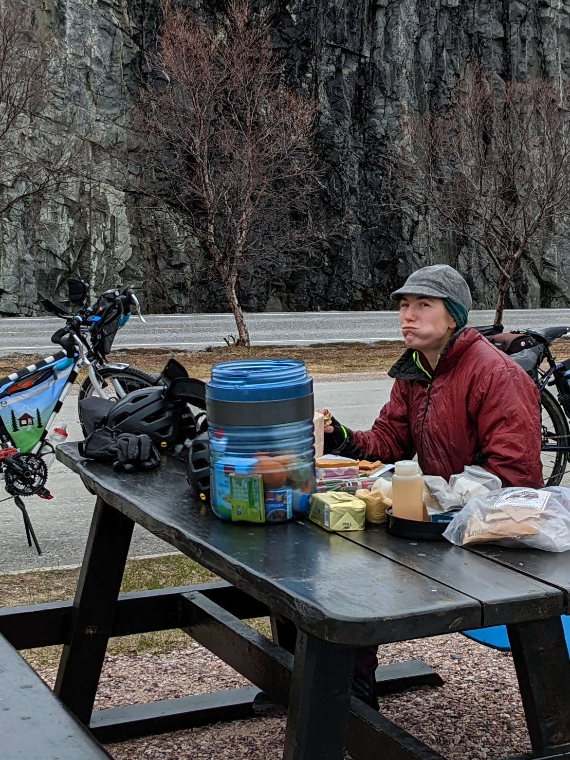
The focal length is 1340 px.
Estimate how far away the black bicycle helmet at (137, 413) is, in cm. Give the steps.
Edges: (106, 414), (182, 414)
Actual size ≈ 25.1 cm
Size in pixels = 182 − 106 = 76 px
Depth = focal length × actual size / size in pixels = 1340 × 25.1 / 76 = 442.6 cm
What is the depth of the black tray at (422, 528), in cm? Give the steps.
Edges: (386, 524), (451, 522)
Actual size ≈ 17.2 cm
Size in pixels = √((451 − 386)² + (524 − 522)²) = 65 px
Depth = focal length × actual size / size in pixels = 1340 × 17.2 / 65 = 354.6 cm
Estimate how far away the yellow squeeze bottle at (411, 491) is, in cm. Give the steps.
Edges: (406, 461), (409, 520)
Actual size ≈ 15.4 cm
Size in pixels = √((409 − 406)² + (520 − 461)²) = 59 px
Depth = focal length × actual size / size in pixels = 1340 × 15.4 / 59 = 349.8 cm
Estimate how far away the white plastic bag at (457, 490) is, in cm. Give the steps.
Edges: (426, 499), (502, 483)
Actual size ≈ 20.7 cm
Size in pixels = √((502 − 426)² + (499 − 483)²) = 78 px
Depth = focal length × actual size / size in pixels = 1340 × 20.7 / 78 = 355.6 cm
